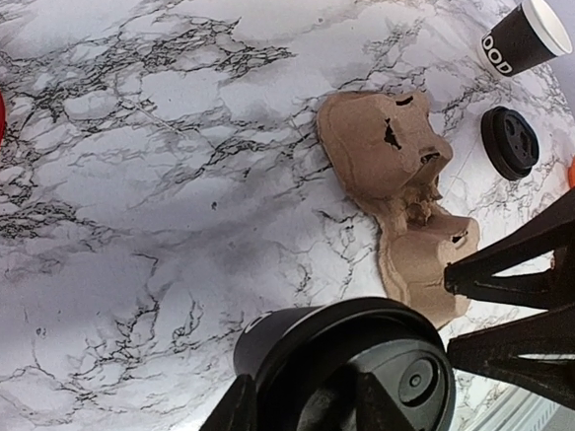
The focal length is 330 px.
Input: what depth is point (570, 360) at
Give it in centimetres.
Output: 9.1 centimetres.
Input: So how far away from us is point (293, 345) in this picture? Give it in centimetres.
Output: 9.9 centimetres.
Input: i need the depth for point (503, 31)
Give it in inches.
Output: 11.9 inches.
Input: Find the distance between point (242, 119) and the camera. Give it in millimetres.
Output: 231 millimetres.
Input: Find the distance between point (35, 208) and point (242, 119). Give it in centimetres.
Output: 15.6 centimetres.
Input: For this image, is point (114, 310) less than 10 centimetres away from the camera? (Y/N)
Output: N.
